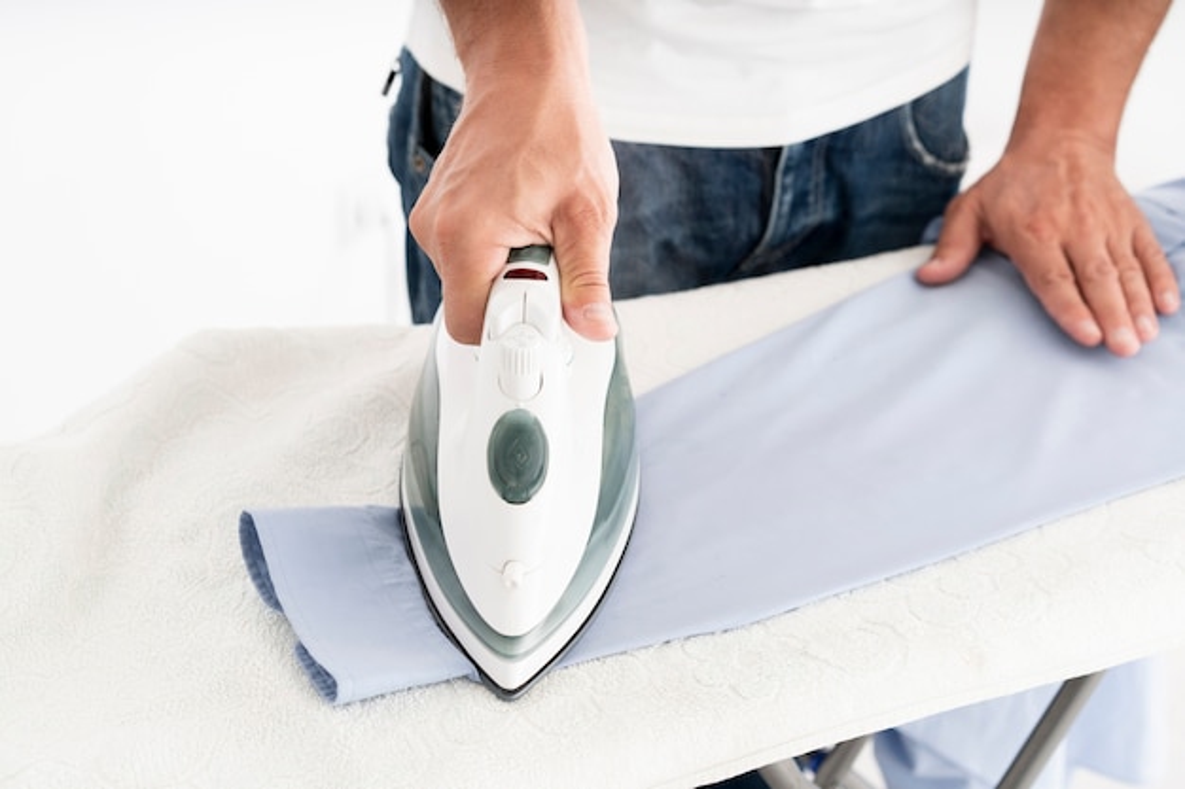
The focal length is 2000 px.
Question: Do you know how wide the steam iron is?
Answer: Probably around 0.116 m.

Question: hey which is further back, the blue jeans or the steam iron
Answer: The blue jeans.

